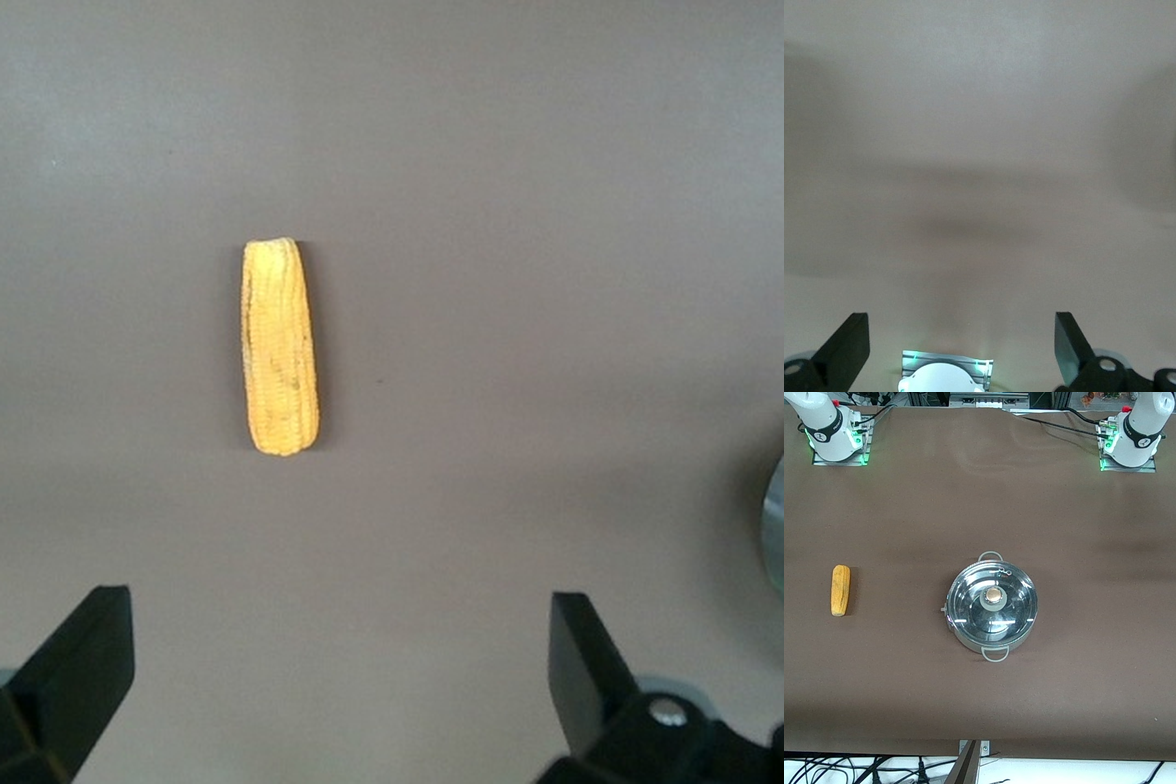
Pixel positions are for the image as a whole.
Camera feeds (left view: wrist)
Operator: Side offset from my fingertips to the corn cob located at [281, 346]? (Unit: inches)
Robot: I'd say 2.6 inches to the left.
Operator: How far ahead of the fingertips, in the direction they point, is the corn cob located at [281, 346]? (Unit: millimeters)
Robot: 337 millimeters along the approach axis.
